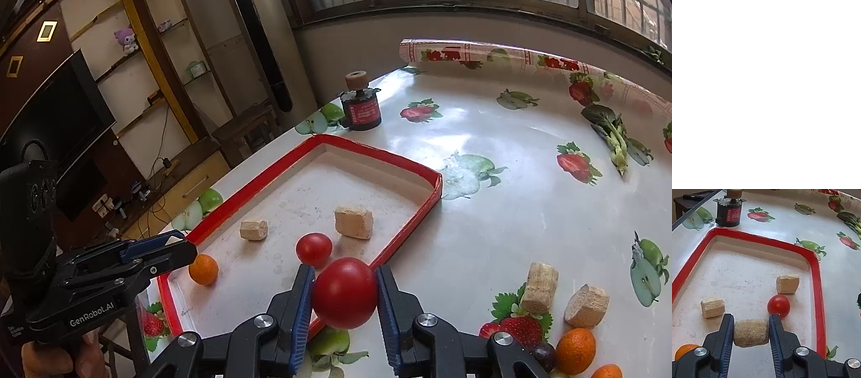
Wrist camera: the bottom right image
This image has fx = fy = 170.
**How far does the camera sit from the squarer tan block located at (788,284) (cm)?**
25.4

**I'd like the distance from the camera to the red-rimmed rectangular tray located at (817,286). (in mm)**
264

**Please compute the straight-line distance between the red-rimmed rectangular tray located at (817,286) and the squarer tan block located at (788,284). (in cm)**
5.3

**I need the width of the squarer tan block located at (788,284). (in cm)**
3.6

